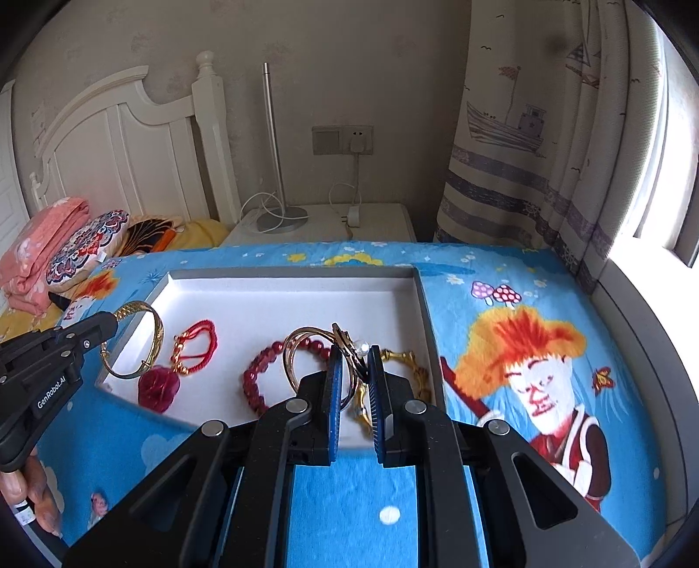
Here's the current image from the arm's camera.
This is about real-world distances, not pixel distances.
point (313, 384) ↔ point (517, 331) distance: 23.0 centimeters
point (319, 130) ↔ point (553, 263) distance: 68.1 centimeters
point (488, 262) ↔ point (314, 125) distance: 63.0 centimeters
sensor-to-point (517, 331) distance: 23.1 centimeters
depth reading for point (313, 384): 8.9 centimeters
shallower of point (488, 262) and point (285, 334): point (285, 334)
